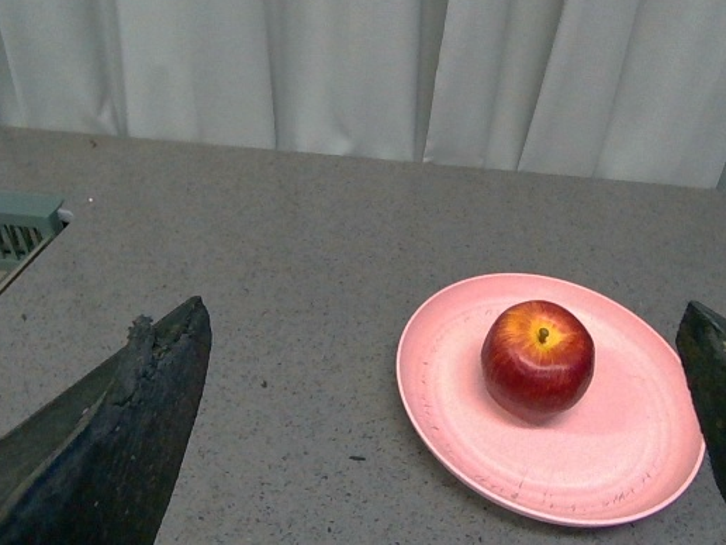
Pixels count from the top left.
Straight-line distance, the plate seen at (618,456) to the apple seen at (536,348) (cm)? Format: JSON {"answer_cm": 9.9}
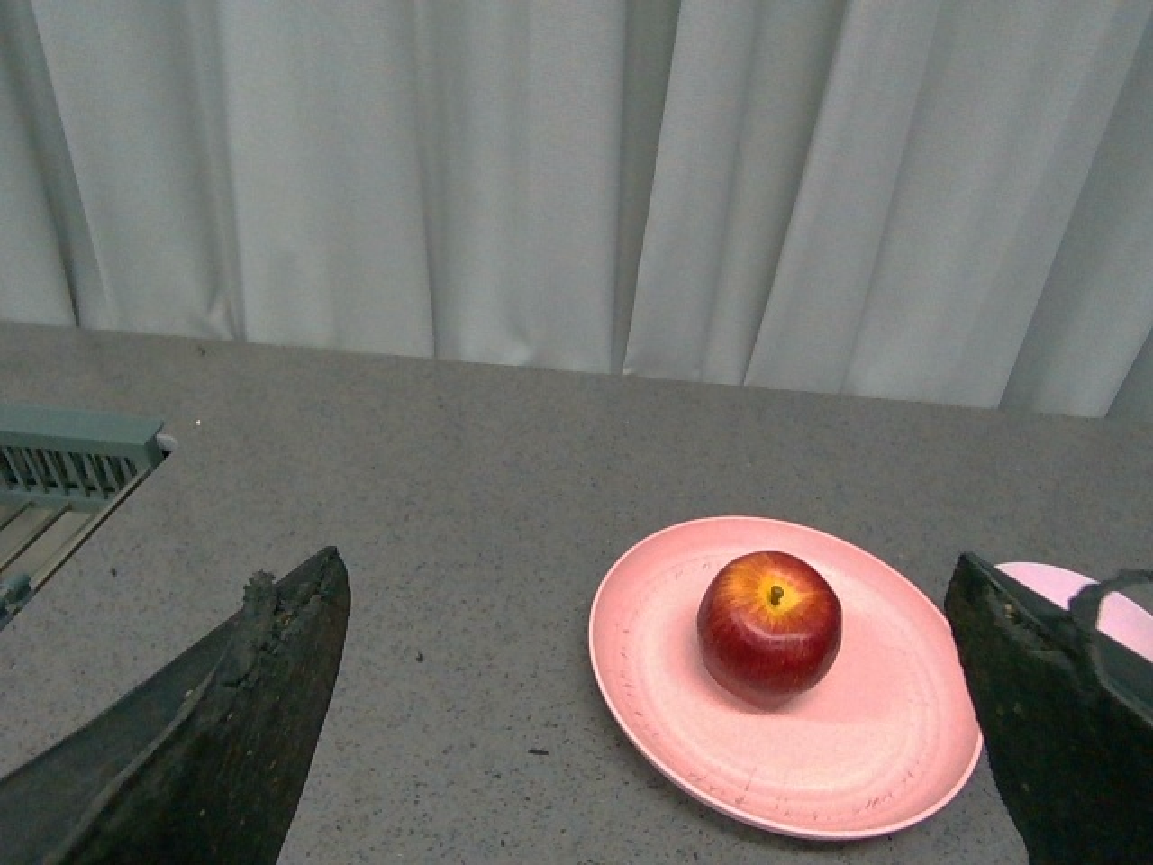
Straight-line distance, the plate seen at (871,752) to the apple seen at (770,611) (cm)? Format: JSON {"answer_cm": 9.9}
